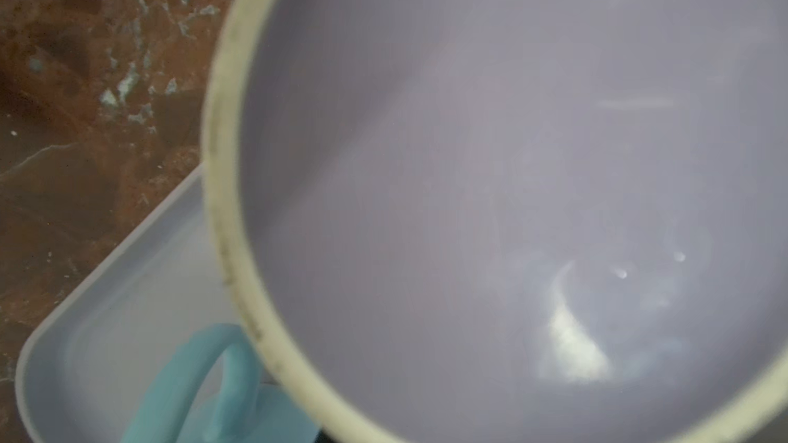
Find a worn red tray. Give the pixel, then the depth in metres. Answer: I don't see any worn red tray in this image.
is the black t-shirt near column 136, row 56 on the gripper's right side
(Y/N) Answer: This photo doesn't show any black t-shirt.
Where in the image do you see the teal mug, and how far from the camera (in metres)? Answer: column 208, row 417, 0.11 metres
